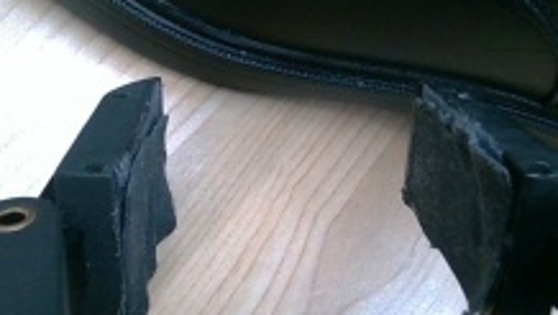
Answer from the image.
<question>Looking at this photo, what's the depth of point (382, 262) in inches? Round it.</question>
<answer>6</answer>
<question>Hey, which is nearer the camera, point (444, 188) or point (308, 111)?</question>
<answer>point (444, 188)</answer>
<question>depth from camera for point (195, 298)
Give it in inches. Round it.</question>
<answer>5</answer>
